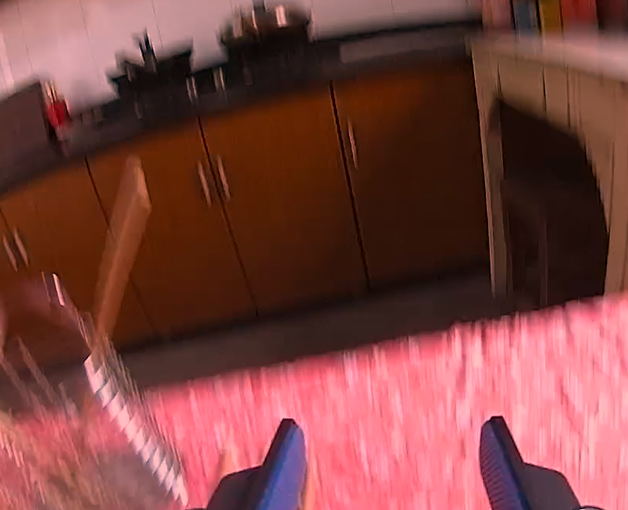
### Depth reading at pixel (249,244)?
approximately 1.45 m

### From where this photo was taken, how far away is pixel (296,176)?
approximately 1.36 m

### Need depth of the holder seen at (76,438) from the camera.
approximately 0.25 m

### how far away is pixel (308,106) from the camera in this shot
approximately 1.27 m

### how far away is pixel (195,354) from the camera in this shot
approximately 1.53 m

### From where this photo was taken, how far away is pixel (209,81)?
approximately 1.43 m

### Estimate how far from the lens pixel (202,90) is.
approximately 1.40 m

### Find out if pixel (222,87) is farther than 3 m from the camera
no

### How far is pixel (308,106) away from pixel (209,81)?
approximately 0.39 m

